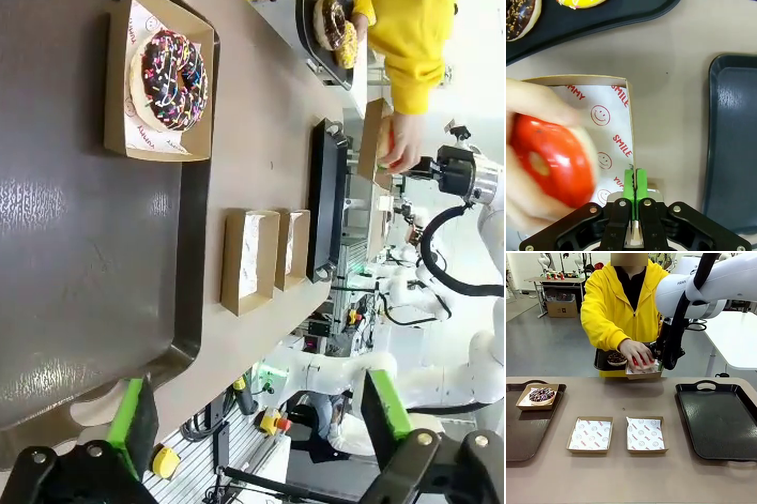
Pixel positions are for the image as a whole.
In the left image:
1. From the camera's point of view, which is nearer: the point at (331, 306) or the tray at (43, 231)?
tray at (43, 231)
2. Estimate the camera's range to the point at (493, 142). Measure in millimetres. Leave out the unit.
3730
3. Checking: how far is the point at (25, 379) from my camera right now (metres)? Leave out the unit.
0.246
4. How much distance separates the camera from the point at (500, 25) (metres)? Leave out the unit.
3.276
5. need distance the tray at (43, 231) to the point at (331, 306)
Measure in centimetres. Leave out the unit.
246.3
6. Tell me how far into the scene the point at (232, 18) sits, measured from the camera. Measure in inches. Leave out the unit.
18.2
